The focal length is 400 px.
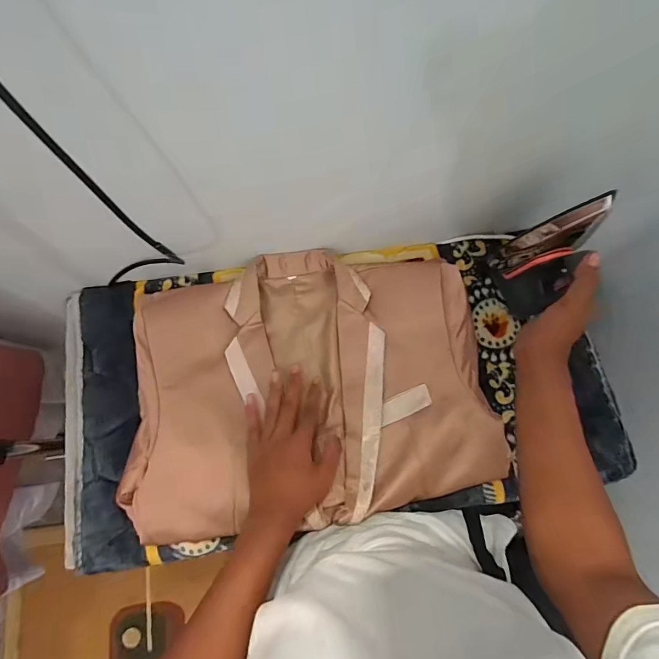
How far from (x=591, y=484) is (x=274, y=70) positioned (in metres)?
1.034

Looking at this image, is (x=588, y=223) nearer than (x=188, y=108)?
Yes

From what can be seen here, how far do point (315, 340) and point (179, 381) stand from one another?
0.195m

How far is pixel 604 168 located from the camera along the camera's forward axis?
603 millimetres

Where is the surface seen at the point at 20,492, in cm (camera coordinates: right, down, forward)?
(-58.3, 30.6, 76.1)

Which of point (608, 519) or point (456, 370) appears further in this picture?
point (456, 370)

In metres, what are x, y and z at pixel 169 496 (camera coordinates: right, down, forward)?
(-0.205, 0.214, 0.516)

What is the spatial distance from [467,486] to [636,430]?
29.3 centimetres

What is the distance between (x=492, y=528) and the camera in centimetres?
52.7

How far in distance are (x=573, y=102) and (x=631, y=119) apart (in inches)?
4.92

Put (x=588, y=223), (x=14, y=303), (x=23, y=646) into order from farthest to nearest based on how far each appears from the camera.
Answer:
(x=23, y=646), (x=14, y=303), (x=588, y=223)

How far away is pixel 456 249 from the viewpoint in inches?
25.78

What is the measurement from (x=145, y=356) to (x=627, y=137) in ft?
2.406

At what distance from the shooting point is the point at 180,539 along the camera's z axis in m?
0.518

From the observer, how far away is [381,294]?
607 millimetres

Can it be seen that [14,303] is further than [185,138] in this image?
No

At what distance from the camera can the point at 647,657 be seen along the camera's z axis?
0.272 metres

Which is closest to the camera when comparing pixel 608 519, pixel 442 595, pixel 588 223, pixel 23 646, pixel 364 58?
pixel 442 595

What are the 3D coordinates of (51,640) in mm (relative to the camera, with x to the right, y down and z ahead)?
(-926, 1036, 1349)

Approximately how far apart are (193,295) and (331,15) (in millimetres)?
777

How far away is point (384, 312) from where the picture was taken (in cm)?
60.2

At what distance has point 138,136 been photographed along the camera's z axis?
88.5 cm

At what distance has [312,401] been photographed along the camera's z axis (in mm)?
535
